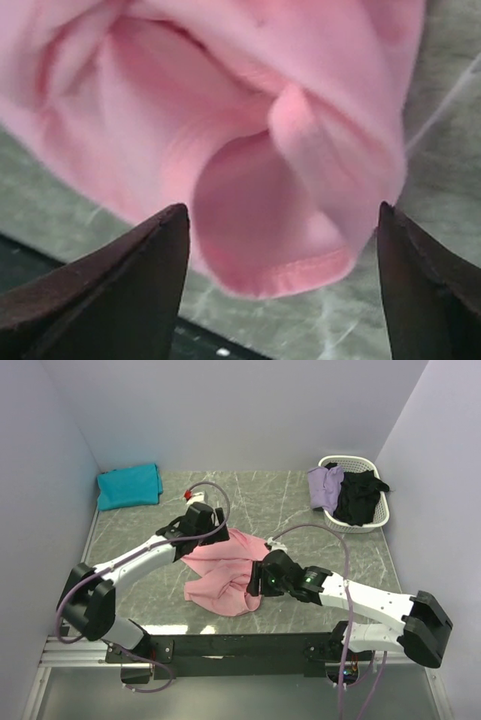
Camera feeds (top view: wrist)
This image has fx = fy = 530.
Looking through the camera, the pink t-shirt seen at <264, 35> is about 14.4 cm away.
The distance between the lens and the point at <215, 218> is 18.8 cm.
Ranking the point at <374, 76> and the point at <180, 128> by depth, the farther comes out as the point at <180, 128>.
